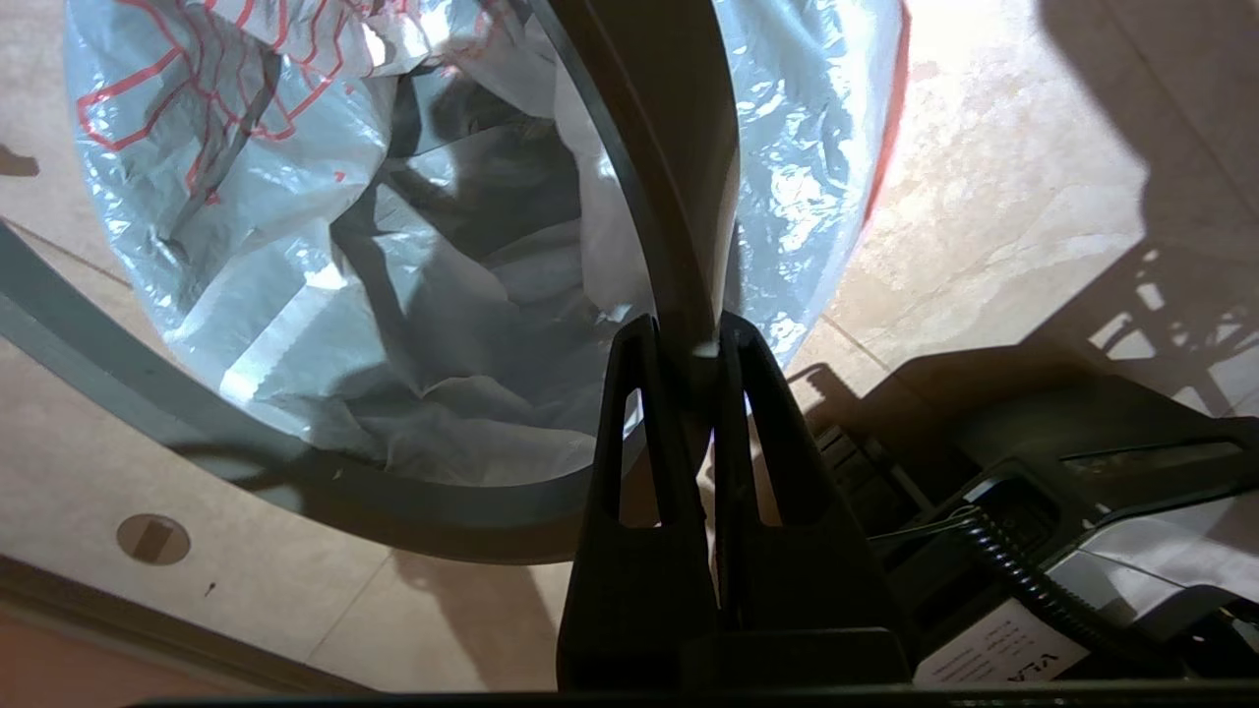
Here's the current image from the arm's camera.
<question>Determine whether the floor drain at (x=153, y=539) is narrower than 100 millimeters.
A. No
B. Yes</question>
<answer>B.</answer>
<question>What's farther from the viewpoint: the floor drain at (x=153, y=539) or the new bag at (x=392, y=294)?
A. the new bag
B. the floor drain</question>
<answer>B.</answer>
